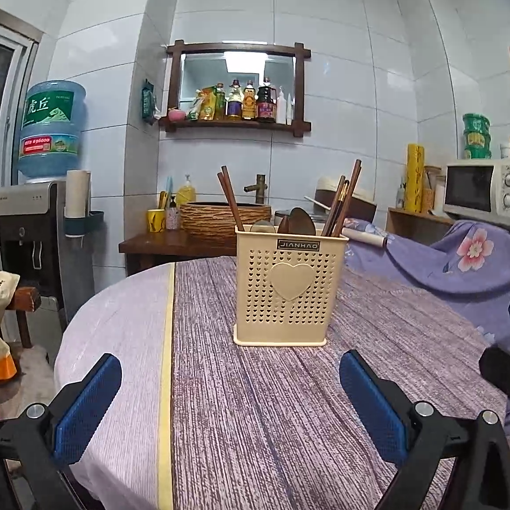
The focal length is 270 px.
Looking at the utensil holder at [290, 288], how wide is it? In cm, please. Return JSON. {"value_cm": 13}
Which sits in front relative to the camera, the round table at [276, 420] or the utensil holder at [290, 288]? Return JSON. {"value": "round table"}
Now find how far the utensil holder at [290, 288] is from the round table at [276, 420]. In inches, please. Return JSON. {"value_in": 6}
